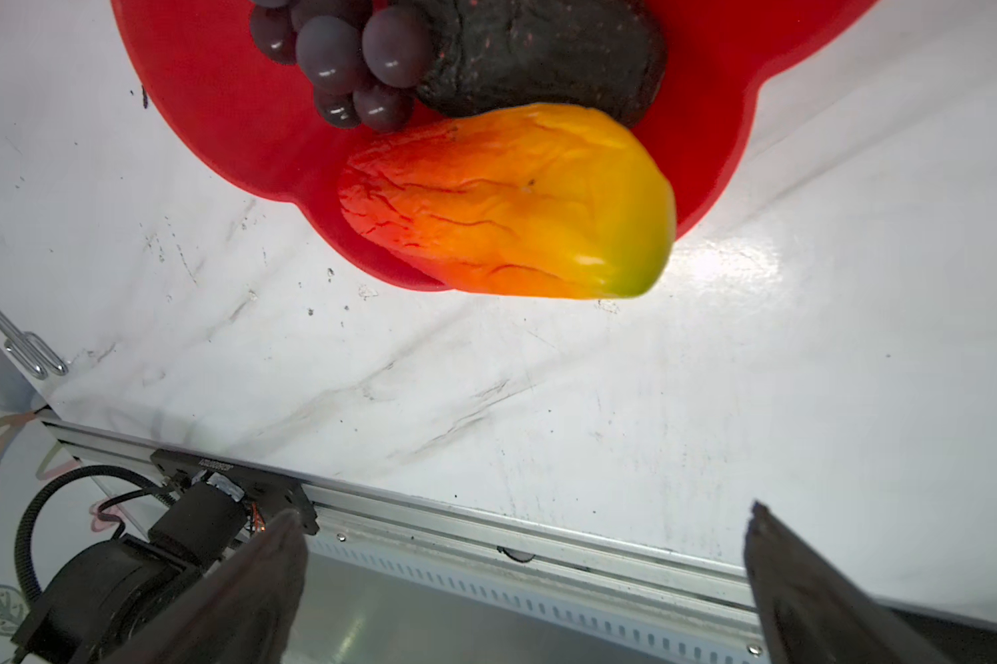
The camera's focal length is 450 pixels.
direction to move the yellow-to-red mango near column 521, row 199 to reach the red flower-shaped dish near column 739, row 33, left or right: right
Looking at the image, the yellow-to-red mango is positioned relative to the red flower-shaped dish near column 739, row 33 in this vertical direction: down.
